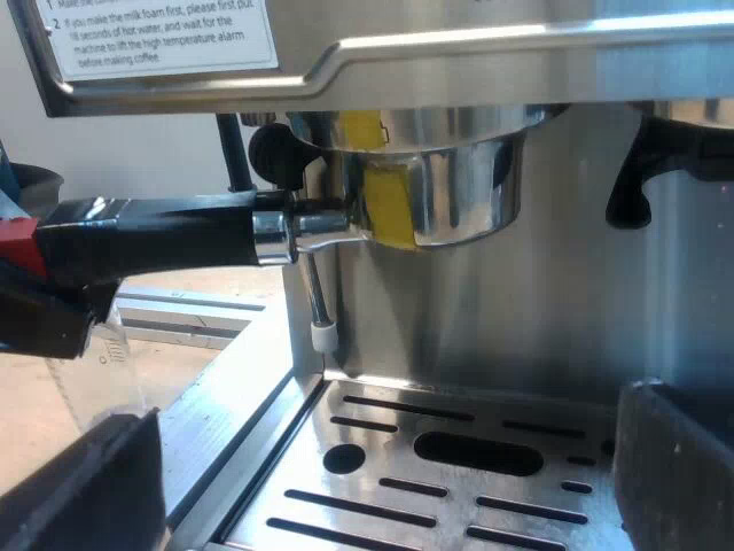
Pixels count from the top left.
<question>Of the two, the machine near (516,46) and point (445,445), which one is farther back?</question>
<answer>Point (445,445) is the more distant one.</answer>
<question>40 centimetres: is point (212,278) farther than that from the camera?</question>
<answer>Yes</answer>
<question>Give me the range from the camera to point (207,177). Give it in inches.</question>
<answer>Around 50 inches.</answer>
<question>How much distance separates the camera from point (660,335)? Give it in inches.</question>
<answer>Approximately 12 inches.</answer>
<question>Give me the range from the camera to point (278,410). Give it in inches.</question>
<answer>That's 14 inches.</answer>
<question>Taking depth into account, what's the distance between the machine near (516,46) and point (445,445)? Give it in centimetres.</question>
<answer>Estimated: 20 centimetres.</answer>
